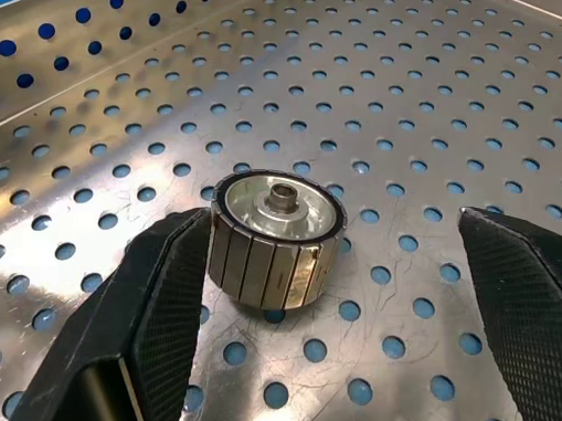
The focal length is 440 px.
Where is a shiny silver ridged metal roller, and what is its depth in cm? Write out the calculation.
Location: (278, 222)
Opposite edges: (257, 306), (288, 173)
Size in pixels = √((288 - 257)² + (306 - 173)²) = 137 px
True size ≈ 3.7 cm
Distance = focal length · true size / size in pixels = 440 · 3.7 / 137 = 11.9 cm
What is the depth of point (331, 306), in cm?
12.8
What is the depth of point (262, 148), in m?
0.168
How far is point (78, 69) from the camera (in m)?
0.184
